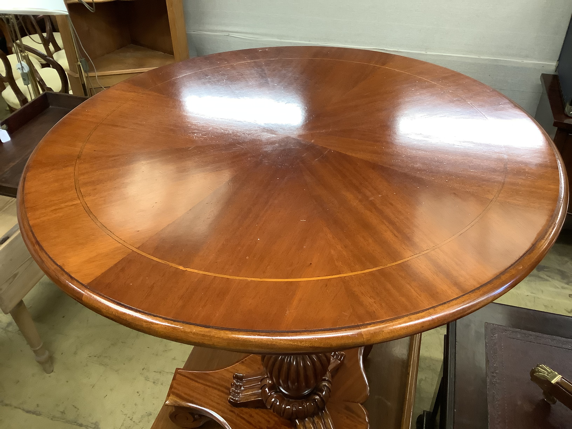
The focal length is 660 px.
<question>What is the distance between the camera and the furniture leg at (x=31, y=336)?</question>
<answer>2.09 metres</answer>
